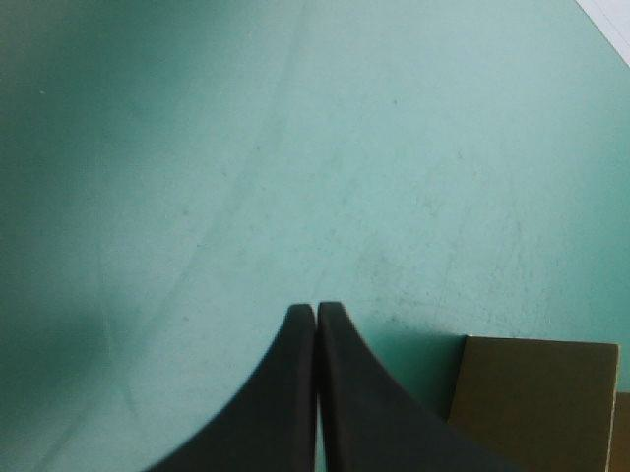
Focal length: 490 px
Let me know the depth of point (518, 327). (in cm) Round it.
~38 centimeters.
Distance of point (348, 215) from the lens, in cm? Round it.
~31 centimeters.
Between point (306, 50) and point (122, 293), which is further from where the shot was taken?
Point (306, 50).
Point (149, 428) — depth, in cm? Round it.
~22 centimeters.
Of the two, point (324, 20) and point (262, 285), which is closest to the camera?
Point (262, 285).
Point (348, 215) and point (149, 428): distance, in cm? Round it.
~16 centimeters.
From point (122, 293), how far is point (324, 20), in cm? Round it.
~21 centimeters.
